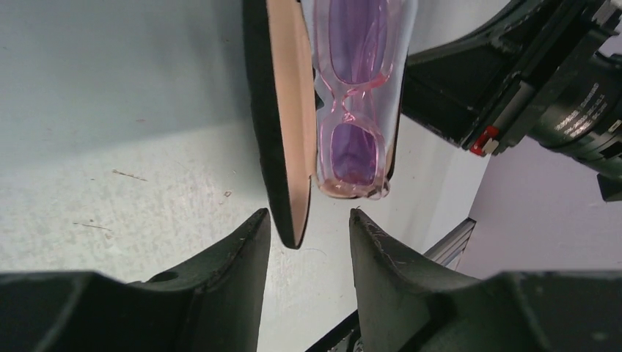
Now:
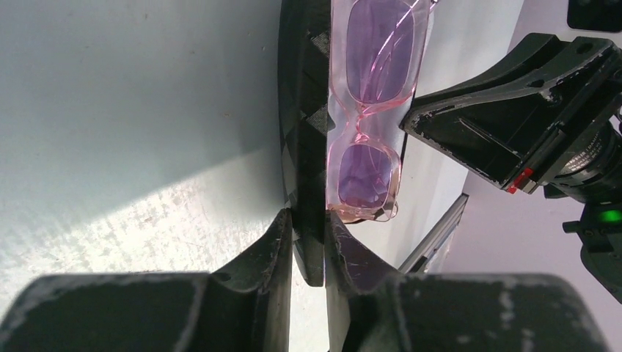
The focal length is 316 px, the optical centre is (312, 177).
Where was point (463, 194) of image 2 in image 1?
[470, 219]
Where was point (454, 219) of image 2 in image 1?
[458, 244]
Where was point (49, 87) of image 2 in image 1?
out of view
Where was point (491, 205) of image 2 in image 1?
[497, 233]
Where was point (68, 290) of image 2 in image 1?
on the gripper
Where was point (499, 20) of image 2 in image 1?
hidden
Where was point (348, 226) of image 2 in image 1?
[341, 207]
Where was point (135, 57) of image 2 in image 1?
out of view
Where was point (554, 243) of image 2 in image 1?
hidden
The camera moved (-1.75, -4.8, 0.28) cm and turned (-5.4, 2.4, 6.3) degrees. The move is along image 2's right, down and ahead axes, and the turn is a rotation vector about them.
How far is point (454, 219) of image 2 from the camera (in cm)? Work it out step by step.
In image 1: (458, 244)
Lens distortion: small
With the camera's turn undone = (458, 244) rotated by (5.4, -2.4, -6.3) degrees = (445, 197)
Disparity in y = 197 - 219 = -22 px
Pixels from centre = 197 - 177 = 20 px
Depth = (focal length * move down - pixels from centre * move ahead) / disparity = (316 * (-4.8) - 20 * 0.28) / (-22) = (-1516.8 - 5.6) / (-22) = -1522.4 / (-22) = 69.2 cm
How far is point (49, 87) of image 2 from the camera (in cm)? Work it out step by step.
In image 1: out of view, so can't triangulate
Depth by eye: about 9.1 cm
